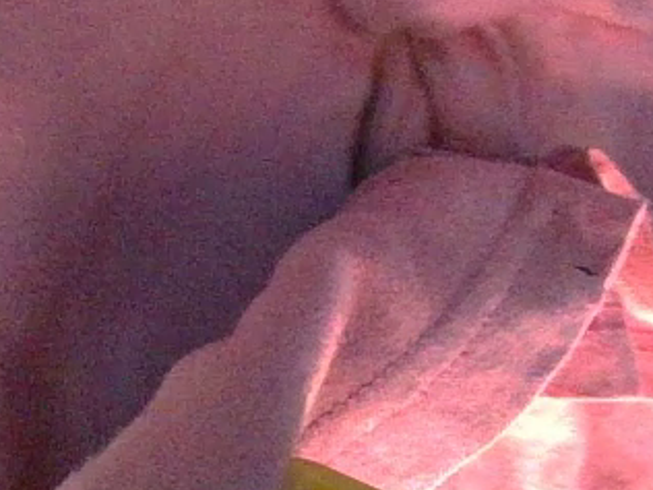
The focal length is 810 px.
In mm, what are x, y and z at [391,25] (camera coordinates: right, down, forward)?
(13, -46, 171)

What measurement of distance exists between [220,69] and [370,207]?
4.4cm

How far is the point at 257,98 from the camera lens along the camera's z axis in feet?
0.525

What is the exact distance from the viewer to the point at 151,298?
16.2 cm

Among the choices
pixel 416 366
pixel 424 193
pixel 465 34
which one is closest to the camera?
pixel 416 366

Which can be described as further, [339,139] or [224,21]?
[339,139]

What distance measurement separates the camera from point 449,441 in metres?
0.109

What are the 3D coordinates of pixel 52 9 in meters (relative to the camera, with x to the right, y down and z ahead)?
(-0.048, -0.041, 0.134)

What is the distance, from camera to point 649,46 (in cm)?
22.0

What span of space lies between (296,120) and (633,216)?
0.218 feet

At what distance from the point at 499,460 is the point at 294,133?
0.296 feet

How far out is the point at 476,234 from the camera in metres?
0.128

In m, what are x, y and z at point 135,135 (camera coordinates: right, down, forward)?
(-0.037, -0.021, 0.150)

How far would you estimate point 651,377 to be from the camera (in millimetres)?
199

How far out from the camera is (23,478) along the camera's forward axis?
162mm

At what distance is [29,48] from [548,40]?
4.88 inches

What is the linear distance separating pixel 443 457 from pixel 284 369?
35 mm

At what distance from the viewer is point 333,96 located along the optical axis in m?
0.169

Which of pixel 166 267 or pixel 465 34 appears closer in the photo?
pixel 166 267

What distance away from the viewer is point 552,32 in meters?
0.199

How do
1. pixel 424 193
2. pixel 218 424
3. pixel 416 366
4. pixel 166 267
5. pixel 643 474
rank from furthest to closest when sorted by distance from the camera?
pixel 643 474, pixel 166 267, pixel 424 193, pixel 416 366, pixel 218 424

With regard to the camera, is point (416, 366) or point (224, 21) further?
point (224, 21)

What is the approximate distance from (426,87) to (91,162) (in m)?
0.078
